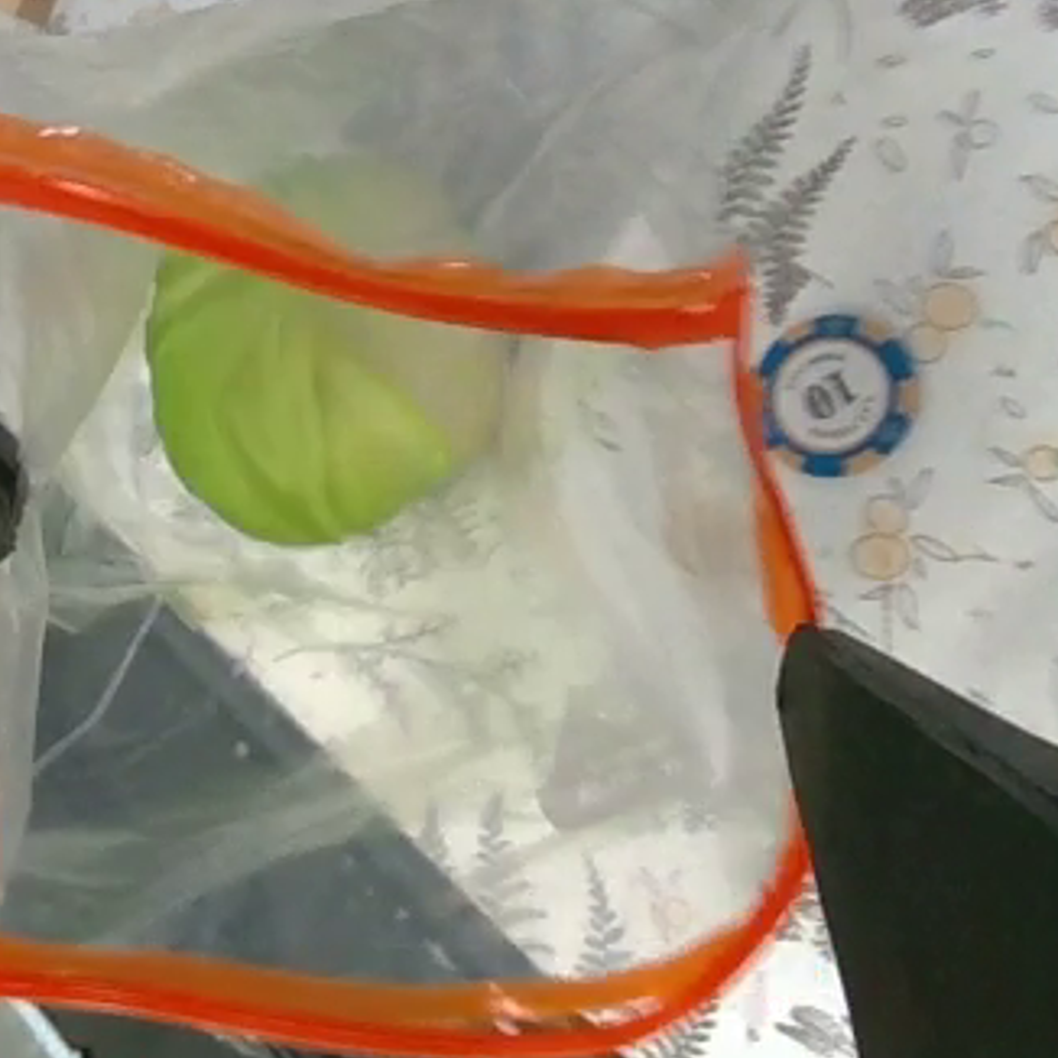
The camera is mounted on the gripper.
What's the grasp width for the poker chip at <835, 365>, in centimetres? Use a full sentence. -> Measured across, the poker chip at <835, 365> comes to 3.7 centimetres.
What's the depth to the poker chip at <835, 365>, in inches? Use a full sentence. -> The poker chip at <835, 365> is at a depth of 13.5 inches.
